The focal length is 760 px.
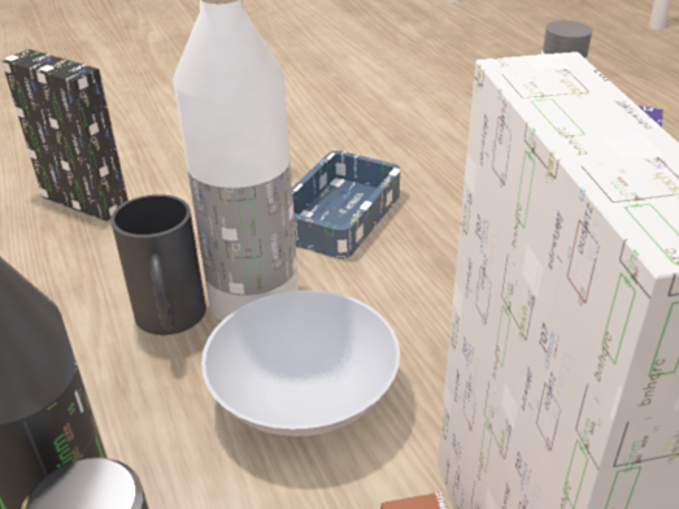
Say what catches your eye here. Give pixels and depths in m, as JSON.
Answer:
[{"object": "mug", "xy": [160, 261], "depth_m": 0.654}, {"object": "box", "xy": [68, 131], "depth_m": 0.821}]

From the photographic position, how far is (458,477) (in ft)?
1.75

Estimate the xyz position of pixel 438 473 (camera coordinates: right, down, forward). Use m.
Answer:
(0.077, 0.170, 0.587)

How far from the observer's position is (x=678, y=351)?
27.3 centimetres

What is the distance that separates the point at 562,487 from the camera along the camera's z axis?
1.145 feet

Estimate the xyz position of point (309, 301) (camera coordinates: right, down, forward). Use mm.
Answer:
(-27, 43, 697)

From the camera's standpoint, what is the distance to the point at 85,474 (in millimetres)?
448

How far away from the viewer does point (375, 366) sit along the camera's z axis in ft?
2.15

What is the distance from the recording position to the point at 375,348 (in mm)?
664

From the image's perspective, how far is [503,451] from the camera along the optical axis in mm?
429

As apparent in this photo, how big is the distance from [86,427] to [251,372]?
0.635 feet

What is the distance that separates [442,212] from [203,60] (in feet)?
1.25

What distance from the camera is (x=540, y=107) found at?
35.0cm
